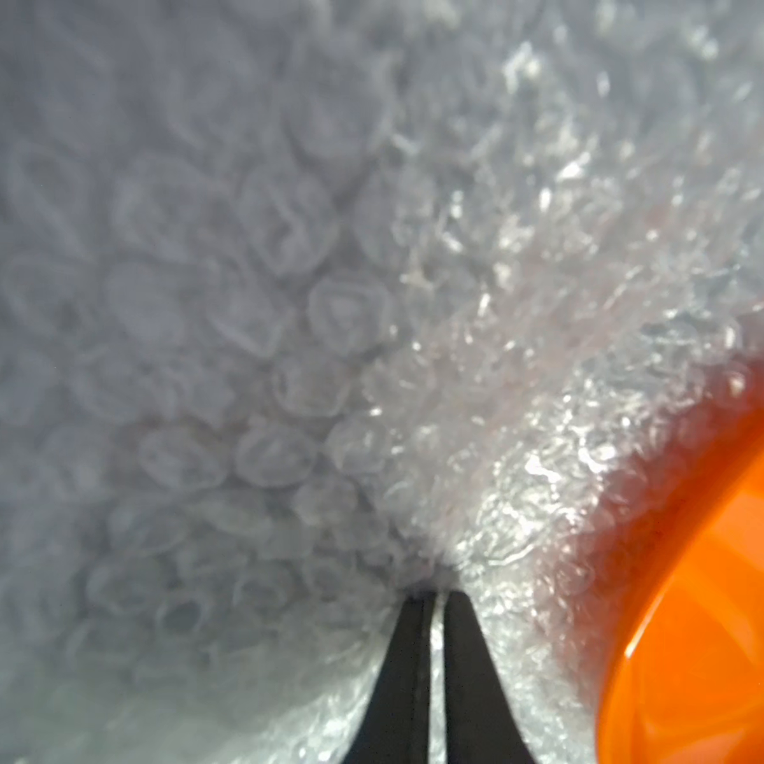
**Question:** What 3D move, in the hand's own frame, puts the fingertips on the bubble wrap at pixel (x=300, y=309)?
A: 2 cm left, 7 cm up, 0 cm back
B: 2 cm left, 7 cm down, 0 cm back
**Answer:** A

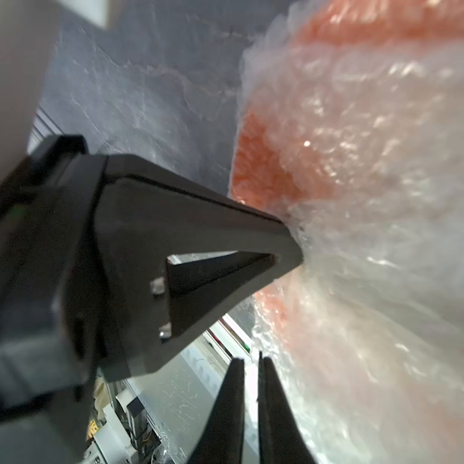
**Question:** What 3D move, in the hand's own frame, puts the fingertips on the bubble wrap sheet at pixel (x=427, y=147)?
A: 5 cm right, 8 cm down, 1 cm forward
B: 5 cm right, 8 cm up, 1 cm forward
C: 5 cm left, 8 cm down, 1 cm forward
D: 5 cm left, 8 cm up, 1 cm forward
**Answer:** B

